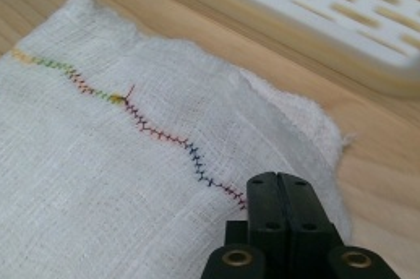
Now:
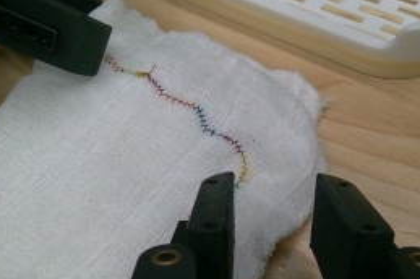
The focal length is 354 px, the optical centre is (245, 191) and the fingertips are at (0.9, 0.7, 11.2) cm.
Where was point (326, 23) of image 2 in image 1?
[337, 29]
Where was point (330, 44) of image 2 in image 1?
[339, 54]
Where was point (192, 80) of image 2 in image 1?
[182, 108]
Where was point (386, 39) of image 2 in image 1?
[407, 54]
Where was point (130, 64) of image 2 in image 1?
[102, 82]
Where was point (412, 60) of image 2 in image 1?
out of view
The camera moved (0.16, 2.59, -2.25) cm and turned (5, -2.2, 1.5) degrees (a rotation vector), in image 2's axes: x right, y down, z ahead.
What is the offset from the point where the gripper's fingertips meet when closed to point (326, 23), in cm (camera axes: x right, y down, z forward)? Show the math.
In image 1: (337, 29)
Lens distortion: small
With the camera's turn undone = (337, 29) rotated by (-5, 2.2, -1.5) degrees = (344, 61)
Shift in y = 61 − 23 = 38 px
Pixels from centre = 61 − 191 = -130 px
Depth = (focal length × move down − pixels from centre × move ahead) / shift = (354 × 2.59 − (-130) × (-2.25)) / 38 = (916.86 − 292.5) / 38 = 624.36 / 38 = 16.4 cm
Right of the camera = (x − centre x) × depth / focal length = (326 − 245) × 16.4 / 354 = 3.8 cm
Down from the camera = (y − centre y) × depth / focal length = (23 − 191) × 16.4 / 354 = -7.8 cm
Offset = (right, down, depth) − fingertips = (3.8, -7.8, 16.4) − (0.9, 0.7, 11.2) = (2.9, -8.5, 5.2) cm
Between the fingers? no
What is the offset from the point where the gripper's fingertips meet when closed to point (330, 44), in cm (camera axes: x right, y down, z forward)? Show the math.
In image 1: (339, 54)
Lens distortion: small
With the camera's turn undone = (339, 54) rotated by (-5, 2.2, -1.5) degrees = (348, 85)
Shift in y = 85 − 44 = 41 px
Pixels from centre = 85 − 191 = -106 px
Depth = (focal length × move down − pixels from centre × move ahead) / shift = (354 × 2.59 − (-106) × (-2.25)) / 41 = (916.86 − 238.5) / 41 = 678.36 / 41 = 16.5 cm
Right of the camera = (x − centre x) × depth / focal length = (330 − 245) × 16.5 / 354 = 4.0 cm
Down from the camera = (y − centre y) × depth / focal length = (44 − 191) × 16.5 / 354 = -6.9 cm
Offset = (right, down, depth) − fingertips = (4.0, -6.9, 16.5) − (0.9, 0.7, 11.2) = (3.1, -7.6, 5.3) cm
Between the fingers? no
